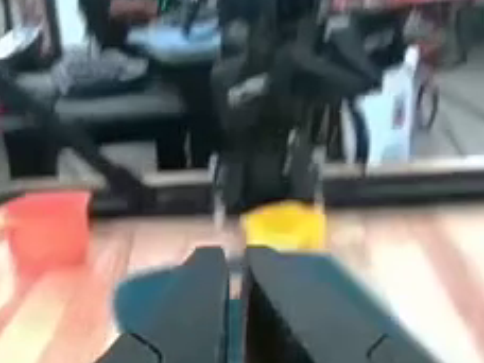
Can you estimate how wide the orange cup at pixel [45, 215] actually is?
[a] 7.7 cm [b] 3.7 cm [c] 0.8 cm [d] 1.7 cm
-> [a] 7.7 cm
